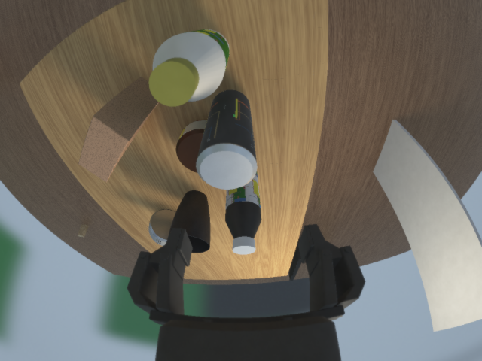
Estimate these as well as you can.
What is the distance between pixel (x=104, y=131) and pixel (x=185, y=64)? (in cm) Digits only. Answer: 11.0
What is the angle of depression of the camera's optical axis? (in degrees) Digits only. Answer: 44
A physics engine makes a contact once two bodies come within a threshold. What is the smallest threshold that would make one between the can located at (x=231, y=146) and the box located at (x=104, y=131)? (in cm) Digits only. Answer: 6.8
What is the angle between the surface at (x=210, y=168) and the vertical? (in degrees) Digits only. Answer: 90
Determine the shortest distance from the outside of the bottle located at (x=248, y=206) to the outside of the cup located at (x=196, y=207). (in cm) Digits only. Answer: 6.2
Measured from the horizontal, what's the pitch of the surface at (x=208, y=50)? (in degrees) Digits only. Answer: 59
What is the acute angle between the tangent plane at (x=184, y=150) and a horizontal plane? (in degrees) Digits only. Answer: 0
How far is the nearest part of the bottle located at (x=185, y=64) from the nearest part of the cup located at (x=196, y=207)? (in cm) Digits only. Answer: 21.8
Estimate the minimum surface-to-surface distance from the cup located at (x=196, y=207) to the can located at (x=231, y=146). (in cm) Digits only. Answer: 15.3
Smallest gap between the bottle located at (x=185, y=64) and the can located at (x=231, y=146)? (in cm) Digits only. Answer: 2.8
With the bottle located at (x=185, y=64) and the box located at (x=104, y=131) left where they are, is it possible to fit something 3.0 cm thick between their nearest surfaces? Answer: Yep
